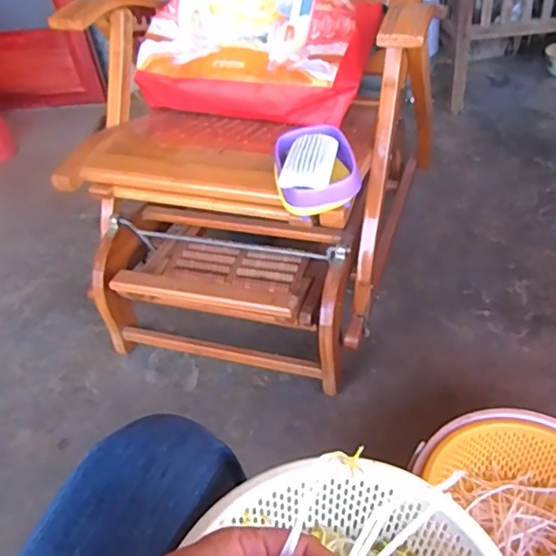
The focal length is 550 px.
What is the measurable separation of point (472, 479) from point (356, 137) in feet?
1.995

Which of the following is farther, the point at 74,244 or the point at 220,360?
the point at 74,244

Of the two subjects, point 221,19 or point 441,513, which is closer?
point 441,513

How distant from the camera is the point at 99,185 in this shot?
91.6 centimetres

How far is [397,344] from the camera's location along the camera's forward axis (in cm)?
109.7

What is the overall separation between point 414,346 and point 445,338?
0.072 meters

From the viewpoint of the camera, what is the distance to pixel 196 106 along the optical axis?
41.37 inches

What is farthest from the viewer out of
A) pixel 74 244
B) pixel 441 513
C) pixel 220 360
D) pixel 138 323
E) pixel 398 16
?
pixel 74 244

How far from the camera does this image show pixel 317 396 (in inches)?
40.03

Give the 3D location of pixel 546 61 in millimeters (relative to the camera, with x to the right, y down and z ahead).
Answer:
(1059, -853, 2045)

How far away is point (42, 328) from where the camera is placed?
125.2 centimetres

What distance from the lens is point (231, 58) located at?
3.330 ft

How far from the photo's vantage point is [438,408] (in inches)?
37.82

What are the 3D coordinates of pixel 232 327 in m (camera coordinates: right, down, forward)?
(-0.094, 0.105, 1.189)

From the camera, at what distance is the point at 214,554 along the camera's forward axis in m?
0.278

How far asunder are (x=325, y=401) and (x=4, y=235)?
107.3 centimetres

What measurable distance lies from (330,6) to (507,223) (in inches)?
28.09

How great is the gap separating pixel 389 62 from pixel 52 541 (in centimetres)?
77.1

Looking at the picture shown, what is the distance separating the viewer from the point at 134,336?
1.111 m

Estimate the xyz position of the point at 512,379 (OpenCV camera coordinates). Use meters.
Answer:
(0.438, 0.189, 0.992)

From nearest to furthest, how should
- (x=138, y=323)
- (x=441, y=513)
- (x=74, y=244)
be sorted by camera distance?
(x=441, y=513) → (x=138, y=323) → (x=74, y=244)

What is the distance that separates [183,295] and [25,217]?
854 mm

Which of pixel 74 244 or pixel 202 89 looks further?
pixel 74 244
